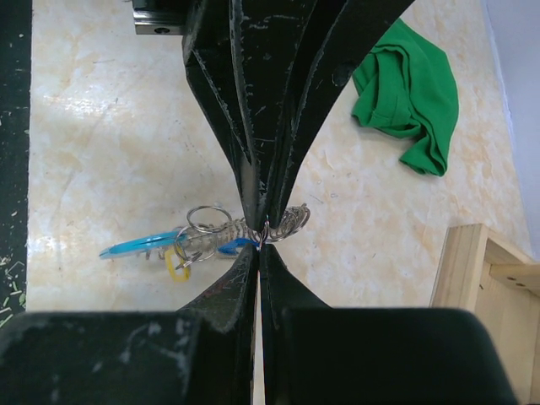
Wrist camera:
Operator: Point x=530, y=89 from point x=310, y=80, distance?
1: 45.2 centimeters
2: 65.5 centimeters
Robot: 2: 65.5 centimeters
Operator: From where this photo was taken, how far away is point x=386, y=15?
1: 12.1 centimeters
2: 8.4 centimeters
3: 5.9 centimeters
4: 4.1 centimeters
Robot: 2: 8.4 centimeters
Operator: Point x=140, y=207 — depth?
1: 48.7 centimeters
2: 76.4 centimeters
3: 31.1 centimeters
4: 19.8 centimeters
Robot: 3: 31.1 centimeters
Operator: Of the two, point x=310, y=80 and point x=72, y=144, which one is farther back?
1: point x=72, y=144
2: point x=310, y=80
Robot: 1: point x=72, y=144
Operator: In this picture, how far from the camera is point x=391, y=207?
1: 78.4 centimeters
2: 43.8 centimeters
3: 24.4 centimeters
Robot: 2: 43.8 centimeters
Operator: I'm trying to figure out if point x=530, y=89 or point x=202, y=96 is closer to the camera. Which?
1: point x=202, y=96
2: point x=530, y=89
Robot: 1: point x=202, y=96
